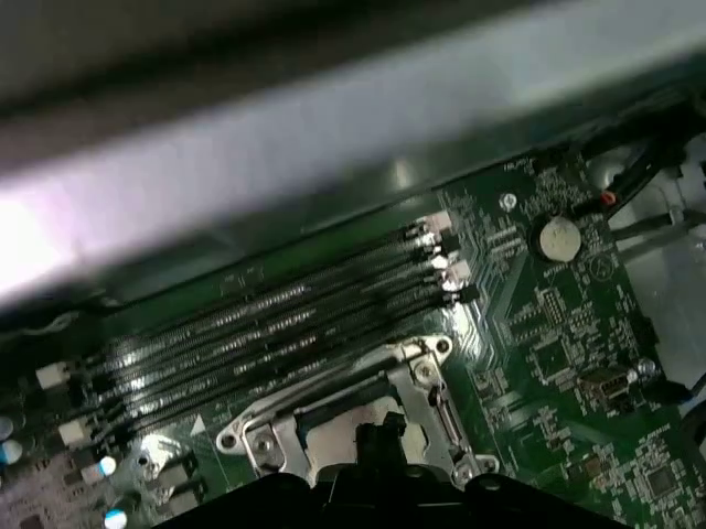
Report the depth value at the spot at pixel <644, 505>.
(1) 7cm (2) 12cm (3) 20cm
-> 3
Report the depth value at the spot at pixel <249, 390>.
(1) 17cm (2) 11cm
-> 1
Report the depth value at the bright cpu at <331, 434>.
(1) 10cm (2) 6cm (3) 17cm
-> 3
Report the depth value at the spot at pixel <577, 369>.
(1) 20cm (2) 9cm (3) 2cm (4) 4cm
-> 1
